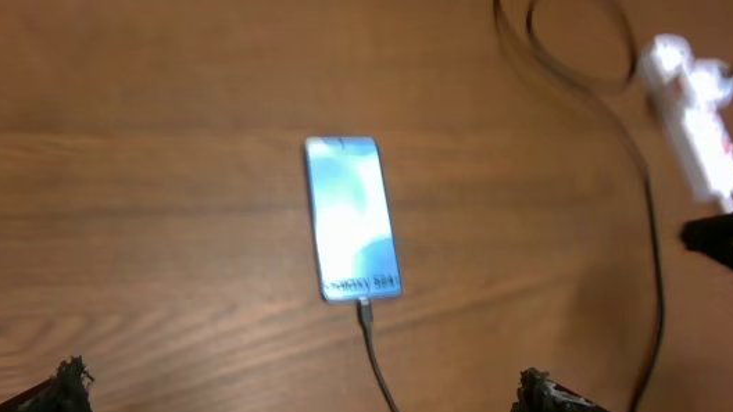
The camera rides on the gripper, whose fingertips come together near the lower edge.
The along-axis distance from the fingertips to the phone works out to 34 cm.
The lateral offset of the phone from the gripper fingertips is 4 cm right.
